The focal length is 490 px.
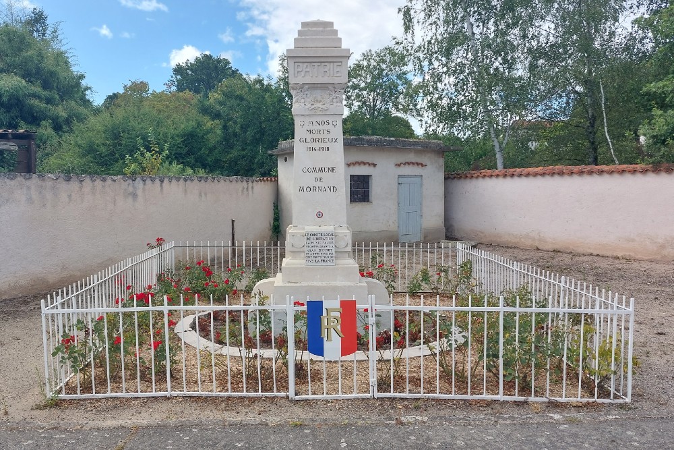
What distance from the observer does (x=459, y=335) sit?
5422 millimetres

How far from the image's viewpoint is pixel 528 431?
11.8 ft

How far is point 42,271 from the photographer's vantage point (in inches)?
325

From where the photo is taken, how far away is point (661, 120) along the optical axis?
1145 cm

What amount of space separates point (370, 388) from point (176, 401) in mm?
1599

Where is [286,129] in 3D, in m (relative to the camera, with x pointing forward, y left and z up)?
(19.55, 1.99, 3.76)

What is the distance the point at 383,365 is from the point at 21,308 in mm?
5675

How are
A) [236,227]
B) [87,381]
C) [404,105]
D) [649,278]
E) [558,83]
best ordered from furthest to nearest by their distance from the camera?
[404,105] → [558,83] → [236,227] → [649,278] → [87,381]

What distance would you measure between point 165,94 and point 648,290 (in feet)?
103

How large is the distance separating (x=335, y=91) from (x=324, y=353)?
10.6 feet

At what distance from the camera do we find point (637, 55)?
1592cm

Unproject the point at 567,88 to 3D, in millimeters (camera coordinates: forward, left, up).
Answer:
(16281, -7615, 4513)

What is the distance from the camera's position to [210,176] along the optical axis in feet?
39.2

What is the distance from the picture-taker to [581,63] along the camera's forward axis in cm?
1575

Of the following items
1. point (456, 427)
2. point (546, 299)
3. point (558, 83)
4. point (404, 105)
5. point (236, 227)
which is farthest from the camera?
point (404, 105)

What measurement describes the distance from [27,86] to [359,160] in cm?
1396

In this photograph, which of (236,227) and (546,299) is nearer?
(546,299)

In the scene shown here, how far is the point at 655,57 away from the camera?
495 inches

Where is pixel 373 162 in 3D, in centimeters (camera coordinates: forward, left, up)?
(1434, -105, 180)

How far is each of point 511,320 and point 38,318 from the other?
6145 mm

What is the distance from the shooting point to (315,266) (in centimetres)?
594

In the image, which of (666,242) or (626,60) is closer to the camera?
(666,242)

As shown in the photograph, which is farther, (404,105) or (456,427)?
(404,105)
